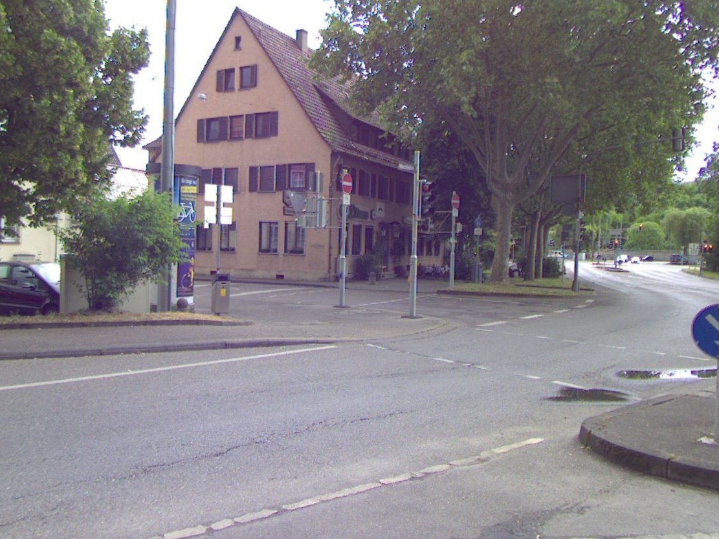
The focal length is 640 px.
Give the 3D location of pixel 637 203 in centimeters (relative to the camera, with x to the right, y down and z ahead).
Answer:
(2277, -534, 5726)

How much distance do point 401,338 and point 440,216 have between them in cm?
2755

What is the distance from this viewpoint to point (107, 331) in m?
9.40

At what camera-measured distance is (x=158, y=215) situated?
1252cm

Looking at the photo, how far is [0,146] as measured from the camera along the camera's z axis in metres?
9.47

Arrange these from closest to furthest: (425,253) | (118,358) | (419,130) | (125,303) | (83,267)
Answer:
1. (118,358)
2. (83,267)
3. (125,303)
4. (419,130)
5. (425,253)

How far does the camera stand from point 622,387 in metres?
8.36

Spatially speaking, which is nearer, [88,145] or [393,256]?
[88,145]

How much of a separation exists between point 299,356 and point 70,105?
20.6 feet

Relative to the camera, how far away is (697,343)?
17.9 ft

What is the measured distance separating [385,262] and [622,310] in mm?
20902

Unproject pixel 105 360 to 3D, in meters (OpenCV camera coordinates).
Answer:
(-3.32, 1.15, 8.01)

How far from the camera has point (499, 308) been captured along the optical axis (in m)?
19.3

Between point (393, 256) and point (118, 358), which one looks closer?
point (118, 358)

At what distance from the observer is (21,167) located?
10381 mm

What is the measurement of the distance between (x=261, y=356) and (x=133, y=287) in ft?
19.4

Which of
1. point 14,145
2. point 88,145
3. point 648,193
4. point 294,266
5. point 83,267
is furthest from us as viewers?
point 648,193

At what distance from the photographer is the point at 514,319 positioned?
16.3 meters

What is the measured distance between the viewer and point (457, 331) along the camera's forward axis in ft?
42.7

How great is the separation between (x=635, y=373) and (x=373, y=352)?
11.5 ft

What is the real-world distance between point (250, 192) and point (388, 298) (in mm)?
14778

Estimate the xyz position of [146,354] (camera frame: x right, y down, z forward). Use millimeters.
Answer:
(-2936, 1135, 8492)
